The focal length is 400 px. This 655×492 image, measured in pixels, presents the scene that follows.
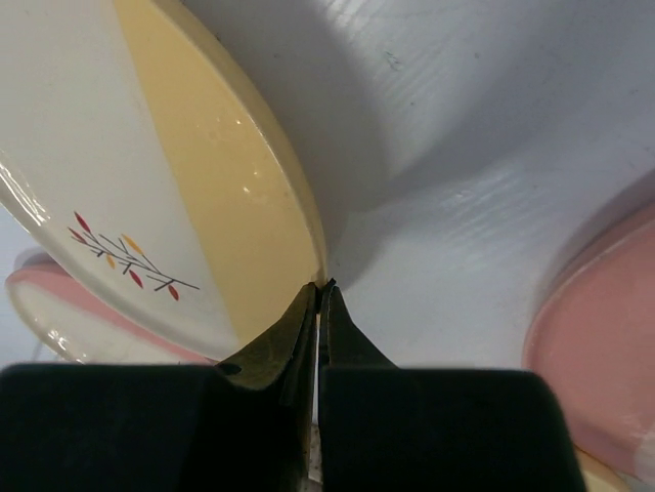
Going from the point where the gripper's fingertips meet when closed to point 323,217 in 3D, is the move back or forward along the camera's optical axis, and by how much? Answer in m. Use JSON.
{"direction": "forward", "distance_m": 0.021}

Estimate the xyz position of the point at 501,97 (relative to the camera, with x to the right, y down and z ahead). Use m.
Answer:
(0.048, -0.042, 0.115)

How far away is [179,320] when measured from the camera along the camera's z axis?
265 millimetres

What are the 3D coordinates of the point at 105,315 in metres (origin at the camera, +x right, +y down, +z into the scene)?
(-0.172, 0.053, 0.298)

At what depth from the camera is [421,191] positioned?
14.6 centimetres

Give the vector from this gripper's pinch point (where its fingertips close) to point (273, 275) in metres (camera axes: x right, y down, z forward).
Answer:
(-0.024, -0.004, 0.040)

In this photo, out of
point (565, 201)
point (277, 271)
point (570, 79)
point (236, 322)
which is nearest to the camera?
point (570, 79)

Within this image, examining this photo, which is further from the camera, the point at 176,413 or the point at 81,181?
the point at 81,181

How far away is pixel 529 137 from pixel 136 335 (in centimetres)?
30.0

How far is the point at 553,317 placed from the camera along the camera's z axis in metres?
0.158

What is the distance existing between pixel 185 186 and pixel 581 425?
22.1cm

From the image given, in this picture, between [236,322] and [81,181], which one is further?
[236,322]

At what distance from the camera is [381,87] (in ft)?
0.408

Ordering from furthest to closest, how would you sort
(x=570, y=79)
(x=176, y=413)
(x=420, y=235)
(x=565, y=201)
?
(x=420, y=235) → (x=565, y=201) → (x=570, y=79) → (x=176, y=413)

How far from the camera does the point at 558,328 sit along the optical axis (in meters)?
0.162

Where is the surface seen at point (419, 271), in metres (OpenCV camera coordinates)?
(0.036, 0.012, 0.174)

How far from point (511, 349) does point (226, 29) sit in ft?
0.585

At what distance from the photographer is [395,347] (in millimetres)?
219

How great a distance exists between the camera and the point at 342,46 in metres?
0.119

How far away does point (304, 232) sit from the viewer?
15.8cm

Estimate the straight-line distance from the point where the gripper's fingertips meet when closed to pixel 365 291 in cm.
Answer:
5.0

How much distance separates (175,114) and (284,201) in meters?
0.053

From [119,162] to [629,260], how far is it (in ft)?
0.690

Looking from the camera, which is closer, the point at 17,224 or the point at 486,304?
the point at 486,304

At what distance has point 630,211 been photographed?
0.124m

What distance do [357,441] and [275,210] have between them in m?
0.136

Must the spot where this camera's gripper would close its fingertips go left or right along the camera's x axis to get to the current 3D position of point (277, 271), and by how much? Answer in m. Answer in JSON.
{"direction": "left", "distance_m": 0.021}
